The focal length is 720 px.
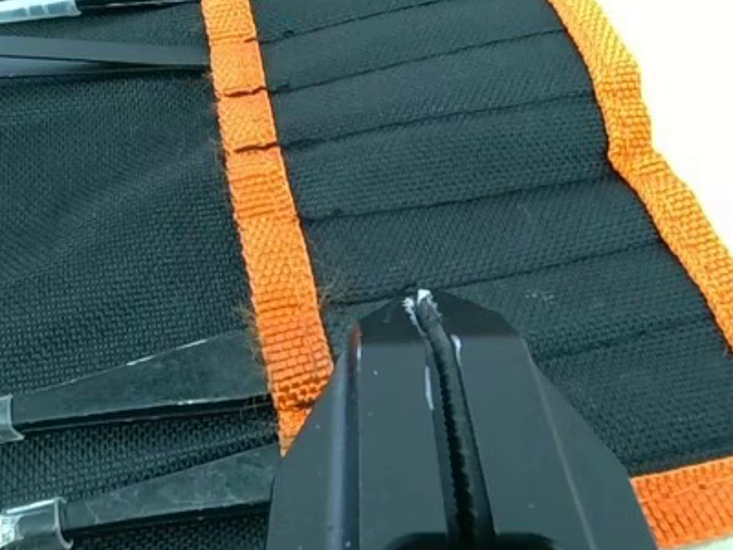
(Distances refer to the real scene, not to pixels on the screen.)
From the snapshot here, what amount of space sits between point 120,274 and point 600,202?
0.080 meters

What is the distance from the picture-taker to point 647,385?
0.103m

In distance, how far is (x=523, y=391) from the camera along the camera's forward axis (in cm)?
7.1

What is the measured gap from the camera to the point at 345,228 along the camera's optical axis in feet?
0.387

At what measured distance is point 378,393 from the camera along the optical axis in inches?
2.73

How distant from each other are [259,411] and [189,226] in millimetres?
35

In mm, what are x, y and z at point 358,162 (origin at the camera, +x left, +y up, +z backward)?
(2, 20, -124)

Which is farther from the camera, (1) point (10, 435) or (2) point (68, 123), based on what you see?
(2) point (68, 123)

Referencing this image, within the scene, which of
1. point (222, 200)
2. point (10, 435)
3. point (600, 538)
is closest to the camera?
point (600, 538)

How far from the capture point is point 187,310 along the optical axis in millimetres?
109

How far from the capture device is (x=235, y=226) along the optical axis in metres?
0.116

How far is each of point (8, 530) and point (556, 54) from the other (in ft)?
0.396

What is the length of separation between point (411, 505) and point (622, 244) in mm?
73

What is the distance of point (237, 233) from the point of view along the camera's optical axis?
0.379ft

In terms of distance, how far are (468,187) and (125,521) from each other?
0.074 m

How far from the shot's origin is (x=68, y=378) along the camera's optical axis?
0.341 ft

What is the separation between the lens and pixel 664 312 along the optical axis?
110 mm

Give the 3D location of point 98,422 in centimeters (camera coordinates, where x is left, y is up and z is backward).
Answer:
(3.8, -2.1, -9.9)

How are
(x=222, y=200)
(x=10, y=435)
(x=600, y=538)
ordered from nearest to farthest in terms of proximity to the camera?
(x=600, y=538) < (x=10, y=435) < (x=222, y=200)

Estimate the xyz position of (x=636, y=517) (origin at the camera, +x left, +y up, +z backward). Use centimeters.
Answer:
(-2.3, -2.1, -6.1)

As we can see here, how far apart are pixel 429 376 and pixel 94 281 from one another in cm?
6.5

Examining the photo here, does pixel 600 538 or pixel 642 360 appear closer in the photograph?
pixel 600 538
